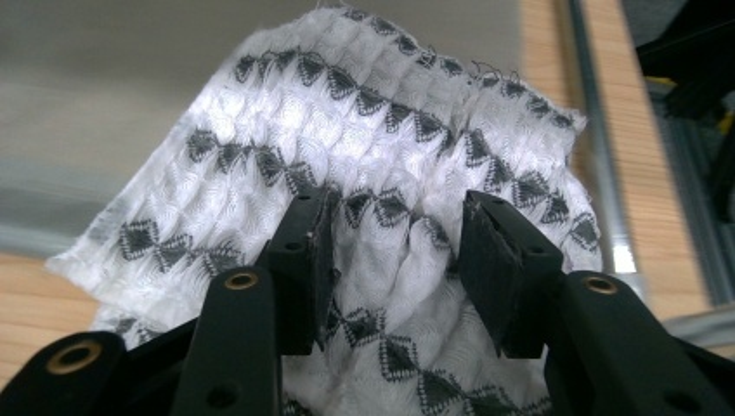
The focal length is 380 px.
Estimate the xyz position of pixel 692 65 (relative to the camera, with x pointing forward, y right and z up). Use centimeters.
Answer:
(100.0, 87.0, 38.2)

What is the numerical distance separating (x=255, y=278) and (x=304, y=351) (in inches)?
0.75

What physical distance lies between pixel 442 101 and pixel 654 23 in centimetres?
158.1

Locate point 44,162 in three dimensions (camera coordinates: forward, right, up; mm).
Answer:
(134, -115, 16)

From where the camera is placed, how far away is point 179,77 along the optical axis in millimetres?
159

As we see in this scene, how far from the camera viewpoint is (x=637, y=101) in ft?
0.551

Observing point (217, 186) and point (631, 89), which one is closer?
point (217, 186)

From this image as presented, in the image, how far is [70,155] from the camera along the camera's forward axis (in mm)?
136

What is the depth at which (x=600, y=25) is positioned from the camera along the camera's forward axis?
19.5 centimetres

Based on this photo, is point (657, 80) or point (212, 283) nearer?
point (212, 283)

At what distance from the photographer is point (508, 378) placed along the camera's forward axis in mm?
86

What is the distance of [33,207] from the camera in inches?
4.91

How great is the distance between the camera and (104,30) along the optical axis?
0.171 meters

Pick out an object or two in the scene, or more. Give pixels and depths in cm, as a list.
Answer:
- cloth (373,130): 11.5 cm

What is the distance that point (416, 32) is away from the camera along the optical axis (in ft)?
0.602

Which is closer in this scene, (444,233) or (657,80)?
(444,233)

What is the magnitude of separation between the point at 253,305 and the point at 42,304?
9.1 cm

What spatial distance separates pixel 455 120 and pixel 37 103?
161 millimetres
